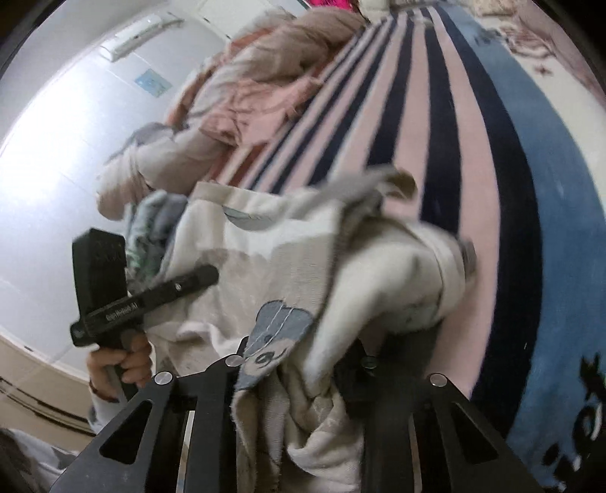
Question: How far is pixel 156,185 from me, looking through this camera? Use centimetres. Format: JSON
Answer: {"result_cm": 56.4}

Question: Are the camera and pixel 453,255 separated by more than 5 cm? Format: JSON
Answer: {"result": true}

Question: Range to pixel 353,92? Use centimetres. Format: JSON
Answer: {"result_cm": 32.5}

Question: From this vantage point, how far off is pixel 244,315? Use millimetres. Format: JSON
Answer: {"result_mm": 176}

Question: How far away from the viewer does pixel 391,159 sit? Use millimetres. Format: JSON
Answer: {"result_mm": 193}

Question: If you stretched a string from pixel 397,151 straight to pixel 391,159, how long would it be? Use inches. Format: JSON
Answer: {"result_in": 0.4}

